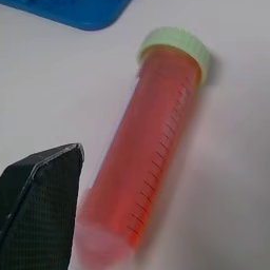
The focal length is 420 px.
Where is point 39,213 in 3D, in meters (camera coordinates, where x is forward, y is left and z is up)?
(0.076, 0.017, -0.014)

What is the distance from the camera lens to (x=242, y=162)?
0.19 metres

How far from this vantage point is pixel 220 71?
215 millimetres

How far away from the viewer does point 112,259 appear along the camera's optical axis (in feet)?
0.50

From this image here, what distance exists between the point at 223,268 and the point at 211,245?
0.035 ft

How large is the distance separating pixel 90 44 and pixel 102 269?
5.05 inches

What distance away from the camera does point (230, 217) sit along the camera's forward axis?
0.566ft

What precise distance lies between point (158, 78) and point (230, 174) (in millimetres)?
53

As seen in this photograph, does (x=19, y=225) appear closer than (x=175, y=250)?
Yes

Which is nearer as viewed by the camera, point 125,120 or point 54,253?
point 54,253

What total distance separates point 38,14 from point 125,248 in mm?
154

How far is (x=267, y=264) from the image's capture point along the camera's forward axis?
15.9cm

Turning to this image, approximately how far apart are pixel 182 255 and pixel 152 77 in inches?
3.05

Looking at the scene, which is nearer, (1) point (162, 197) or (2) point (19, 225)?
(2) point (19, 225)

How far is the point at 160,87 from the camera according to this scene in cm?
18.1

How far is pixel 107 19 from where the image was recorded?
0.23 metres

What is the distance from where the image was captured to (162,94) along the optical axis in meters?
0.18

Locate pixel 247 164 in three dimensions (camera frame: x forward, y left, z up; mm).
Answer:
(185, -51, -14)

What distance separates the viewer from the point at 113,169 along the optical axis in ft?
0.54

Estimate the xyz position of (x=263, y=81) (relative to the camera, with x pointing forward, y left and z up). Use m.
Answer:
(0.209, -0.066, 0.027)

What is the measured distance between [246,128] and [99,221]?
86 millimetres
